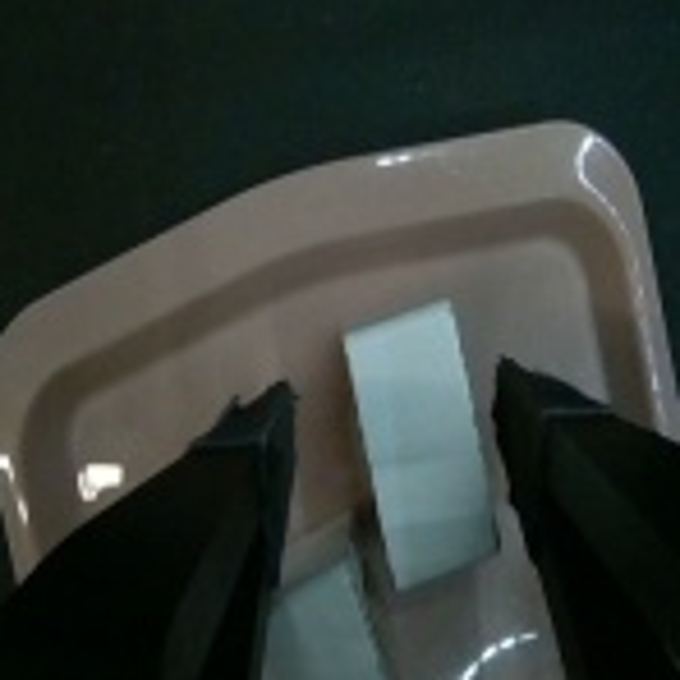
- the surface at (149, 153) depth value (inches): 7.0
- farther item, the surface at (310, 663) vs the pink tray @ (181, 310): pink tray @ (181, 310)
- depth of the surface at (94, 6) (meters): 0.177
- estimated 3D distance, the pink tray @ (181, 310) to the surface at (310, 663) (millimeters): 68
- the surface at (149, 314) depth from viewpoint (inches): 6.6
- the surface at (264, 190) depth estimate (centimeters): 16.8
